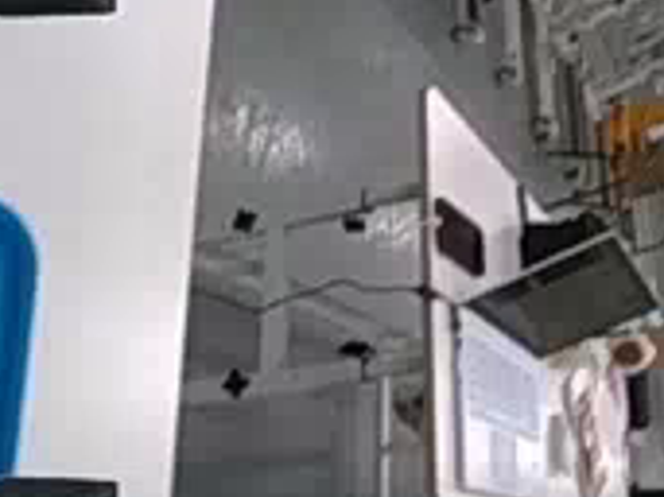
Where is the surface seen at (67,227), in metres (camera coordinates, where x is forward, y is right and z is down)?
(0.480, -0.144, -0.012)

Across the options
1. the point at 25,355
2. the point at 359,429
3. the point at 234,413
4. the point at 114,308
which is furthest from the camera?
the point at 359,429

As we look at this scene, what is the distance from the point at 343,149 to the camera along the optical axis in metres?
2.52

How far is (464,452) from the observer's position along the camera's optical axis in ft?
3.48

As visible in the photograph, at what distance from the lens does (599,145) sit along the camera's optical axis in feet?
18.56

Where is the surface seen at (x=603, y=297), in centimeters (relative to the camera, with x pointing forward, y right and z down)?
(121.6, 40.3, 7.2)

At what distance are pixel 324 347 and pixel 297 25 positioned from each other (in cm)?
91.7

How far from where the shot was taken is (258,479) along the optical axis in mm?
1903

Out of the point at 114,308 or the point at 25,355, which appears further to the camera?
the point at 114,308

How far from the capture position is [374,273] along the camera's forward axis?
2538 mm

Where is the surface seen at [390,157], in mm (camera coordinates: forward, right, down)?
(2814, 200, -305)

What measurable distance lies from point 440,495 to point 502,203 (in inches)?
22.28

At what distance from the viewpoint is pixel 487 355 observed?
46.77 inches

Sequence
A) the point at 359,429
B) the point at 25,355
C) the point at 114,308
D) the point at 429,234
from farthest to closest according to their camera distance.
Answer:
the point at 359,429 → the point at 429,234 → the point at 114,308 → the point at 25,355

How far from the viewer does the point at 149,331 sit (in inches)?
20.63

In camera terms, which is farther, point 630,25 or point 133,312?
point 630,25

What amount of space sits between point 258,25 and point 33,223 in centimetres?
184.3

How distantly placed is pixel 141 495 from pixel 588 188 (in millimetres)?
5133

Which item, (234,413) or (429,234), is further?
(234,413)

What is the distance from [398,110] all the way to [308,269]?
3.007 ft

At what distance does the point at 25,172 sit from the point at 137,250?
3.52 inches

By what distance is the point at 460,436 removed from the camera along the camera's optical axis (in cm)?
106.3

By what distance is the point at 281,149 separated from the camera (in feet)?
7.31
